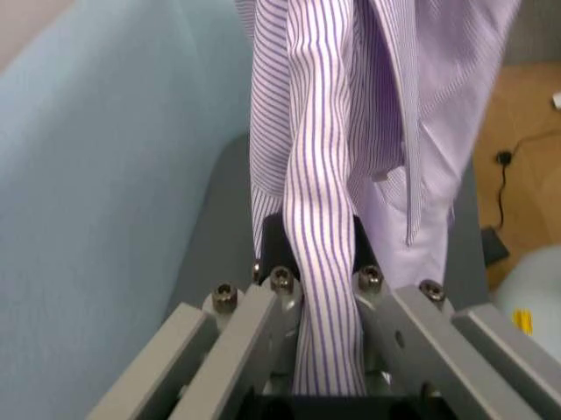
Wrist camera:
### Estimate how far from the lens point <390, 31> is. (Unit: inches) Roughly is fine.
I'd say 5 inches.

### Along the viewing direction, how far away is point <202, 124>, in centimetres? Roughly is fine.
73 centimetres, roughly.

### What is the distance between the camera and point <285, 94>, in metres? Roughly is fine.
The camera is 0.14 metres from point <285, 94>.

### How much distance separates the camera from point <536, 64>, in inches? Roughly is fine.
51 inches from the camera.

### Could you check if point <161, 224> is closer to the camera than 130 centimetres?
yes

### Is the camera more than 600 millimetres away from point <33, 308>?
no

